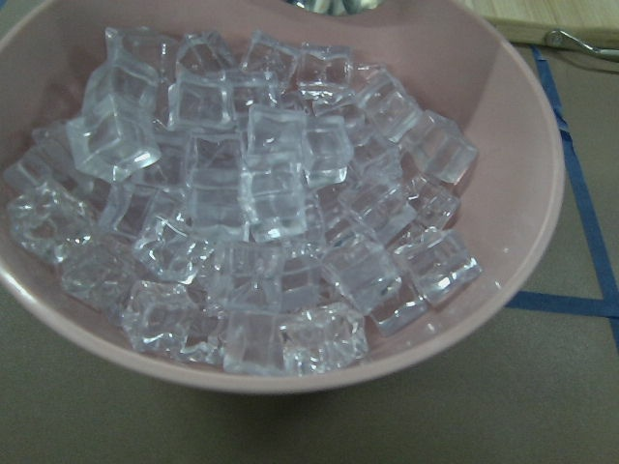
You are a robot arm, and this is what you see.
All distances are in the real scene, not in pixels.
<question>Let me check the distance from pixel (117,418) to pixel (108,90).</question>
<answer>13.2 cm.</answer>
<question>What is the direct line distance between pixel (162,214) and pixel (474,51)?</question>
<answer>14.8 cm.</answer>
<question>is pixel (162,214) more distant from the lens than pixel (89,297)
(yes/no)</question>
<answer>Yes.</answer>
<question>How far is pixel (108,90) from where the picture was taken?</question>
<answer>16.7 cm.</answer>
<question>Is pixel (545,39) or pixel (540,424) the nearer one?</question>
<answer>Pixel (540,424).</answer>
